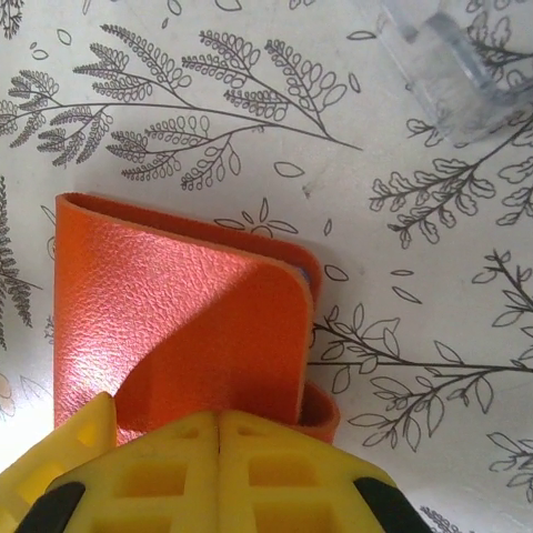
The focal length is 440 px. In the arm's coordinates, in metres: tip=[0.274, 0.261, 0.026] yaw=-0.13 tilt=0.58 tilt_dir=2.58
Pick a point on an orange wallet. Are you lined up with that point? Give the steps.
Orange wallet: pixel (183, 315)
Spot straight below the gripper: (251, 398)
Error right in the picture ~ -0.009 m
Error up in the picture ~ 0.024 m
Picture right, in the arm's axes = (cos(yaw), sin(yaw)) = (cos(-0.13), sin(-0.13)) = (0.992, -0.130)
Picture up, in the arm's axes = (-sin(yaw), cos(yaw)) = (0.130, 0.992)
Move = error right * picture right + error up * picture up = -0.009 * (0.992, -0.130) + 0.024 * (0.130, 0.992) = (-0.006, 0.025) m
Goal = tip + move = (0.274, 0.261) + (-0.006, 0.025) = (0.268, 0.286) m
Distance to move = sqrt((-0.006)**2 + 0.025**2) = 0.026 m
Lined up (within 0.02 m)? 0.026 >= 0.02, so no
